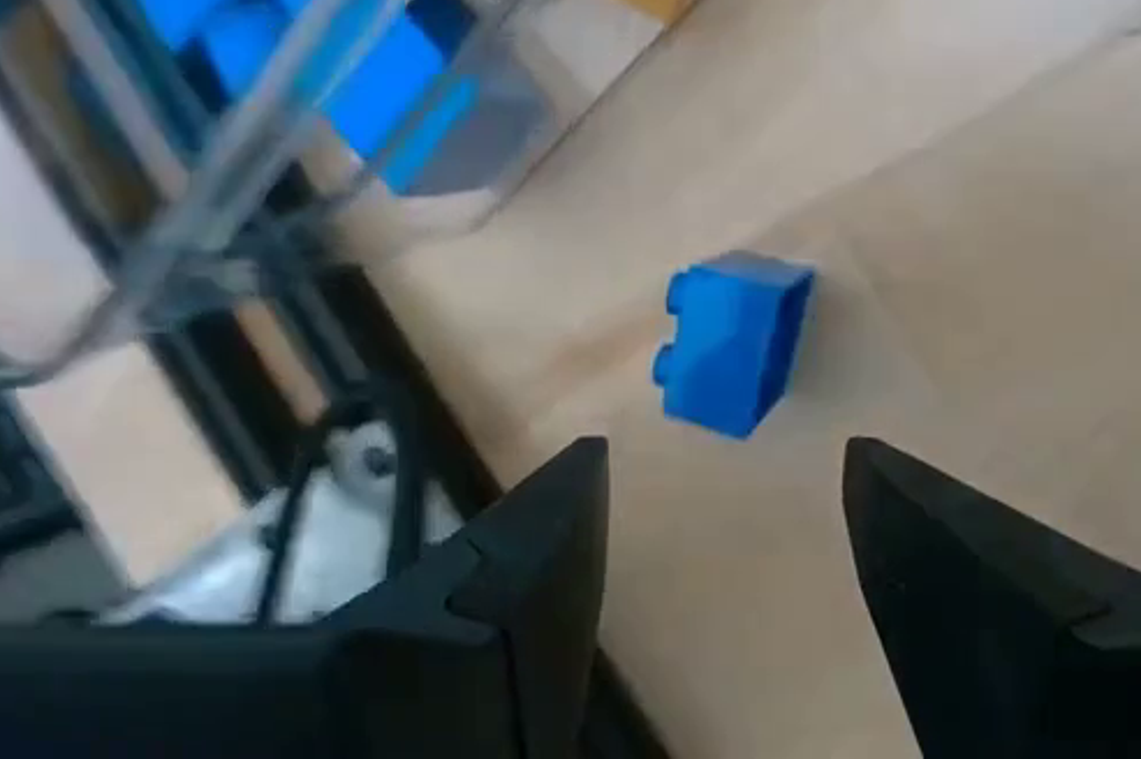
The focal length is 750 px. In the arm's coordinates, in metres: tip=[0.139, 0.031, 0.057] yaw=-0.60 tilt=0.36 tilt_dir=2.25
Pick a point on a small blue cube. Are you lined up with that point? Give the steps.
Small blue cube: at (737, 343)
Where the gripper would land: (790, 378)
Gap right in the image ~ -0.009 m
Gap up in the image ~ 0.010 m
Image right, in the arm's axes = (cos(yaw), sin(yaw)) = (cos(-0.60), sin(-0.60)) = (0.825, -0.565)
Image up, in the arm's axes = (-sin(yaw), cos(yaw)) = (0.565, 0.825)
Move = gap right * image right + gap up * image up = -0.009 * (0.825, -0.565) + 0.010 * (0.565, 0.825) = (-0.002, 0.013) m
New position = tip + move = (0.139, 0.031) + (-0.002, 0.013) = (0.137, 0.044) m
Distance to move = sqrt((-0.002)**2 + 0.013**2) = 0.013 m
Lined up (within 0.02 m)? 0.013 < 0.02, so yes
